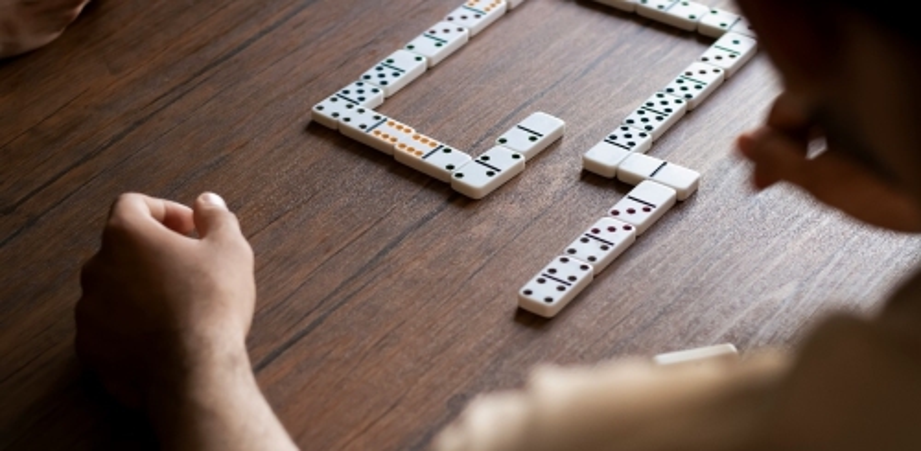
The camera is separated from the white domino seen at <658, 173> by 100 centimetres.
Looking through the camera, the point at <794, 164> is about 77 centimetres away.
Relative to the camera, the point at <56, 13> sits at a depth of 114 centimetres.
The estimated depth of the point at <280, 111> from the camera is 106 centimetres.
